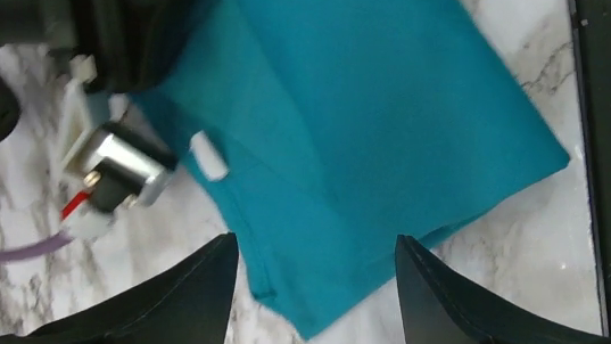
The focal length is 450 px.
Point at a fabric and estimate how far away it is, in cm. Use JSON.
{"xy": [366, 120], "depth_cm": 20.5}
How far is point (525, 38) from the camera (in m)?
0.194
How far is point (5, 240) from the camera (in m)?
0.320
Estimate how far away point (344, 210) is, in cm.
22.0
